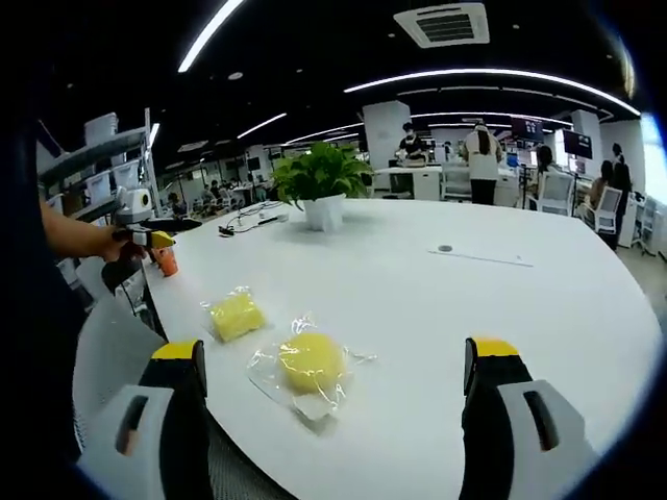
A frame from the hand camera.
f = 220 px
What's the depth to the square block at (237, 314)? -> Approximately 34.2 cm
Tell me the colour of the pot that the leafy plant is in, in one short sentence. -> The plant pot is white.
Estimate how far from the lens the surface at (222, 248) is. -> Approximately 83.6 cm
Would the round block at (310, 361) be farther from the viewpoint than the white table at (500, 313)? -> No
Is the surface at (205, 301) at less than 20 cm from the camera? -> No
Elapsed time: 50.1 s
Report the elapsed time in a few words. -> 50.1 seconds
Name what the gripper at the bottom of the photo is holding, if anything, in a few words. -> Nothing, it is empty.
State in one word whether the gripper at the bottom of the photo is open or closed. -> Open
